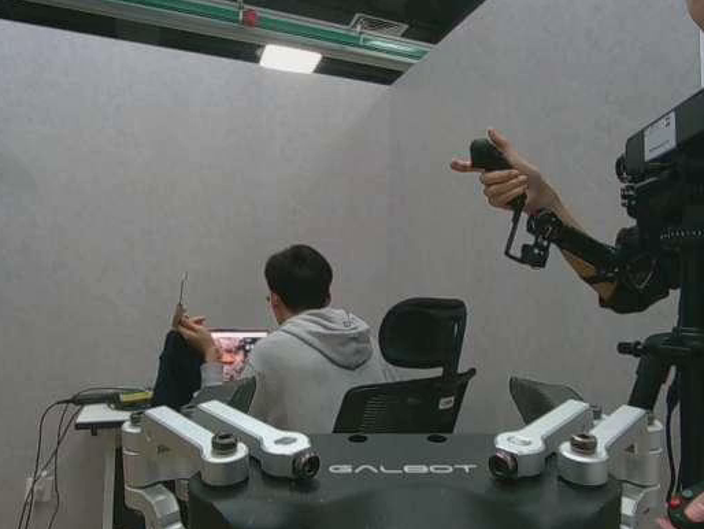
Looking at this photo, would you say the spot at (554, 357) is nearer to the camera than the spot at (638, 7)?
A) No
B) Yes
A)
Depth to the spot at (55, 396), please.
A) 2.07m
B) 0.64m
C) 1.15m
A)
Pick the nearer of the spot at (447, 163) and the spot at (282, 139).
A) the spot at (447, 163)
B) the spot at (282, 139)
A)
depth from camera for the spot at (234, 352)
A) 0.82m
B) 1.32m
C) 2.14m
C)
